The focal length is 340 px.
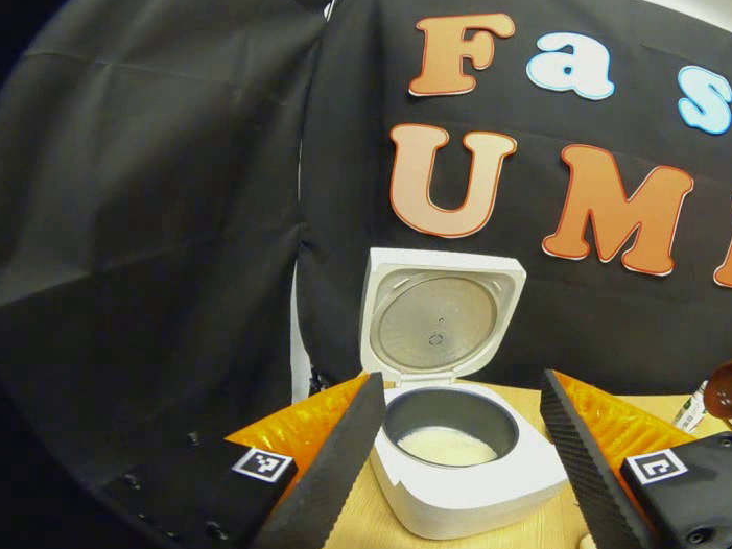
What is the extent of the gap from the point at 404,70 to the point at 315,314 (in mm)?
861

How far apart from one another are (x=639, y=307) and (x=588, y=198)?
0.353 meters

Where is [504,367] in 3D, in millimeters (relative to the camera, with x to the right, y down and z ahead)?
(366, 305, 835)

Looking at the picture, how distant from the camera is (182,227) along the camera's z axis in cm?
60.5

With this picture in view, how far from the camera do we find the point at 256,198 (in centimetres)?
79.8

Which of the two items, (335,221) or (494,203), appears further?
(335,221)

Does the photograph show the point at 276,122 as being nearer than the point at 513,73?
No

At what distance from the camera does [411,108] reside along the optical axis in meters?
0.772

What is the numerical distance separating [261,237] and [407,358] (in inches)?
21.54

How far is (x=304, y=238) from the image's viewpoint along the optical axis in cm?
99.8

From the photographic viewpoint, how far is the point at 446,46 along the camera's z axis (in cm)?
68.0

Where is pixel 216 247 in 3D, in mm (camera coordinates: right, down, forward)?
(-347, -58, 710)

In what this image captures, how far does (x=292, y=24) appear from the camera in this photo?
0.669 metres

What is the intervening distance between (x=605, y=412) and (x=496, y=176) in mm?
743

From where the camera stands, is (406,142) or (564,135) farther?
(406,142)

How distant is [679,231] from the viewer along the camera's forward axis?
53.2 centimetres

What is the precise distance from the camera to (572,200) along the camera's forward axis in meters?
0.644

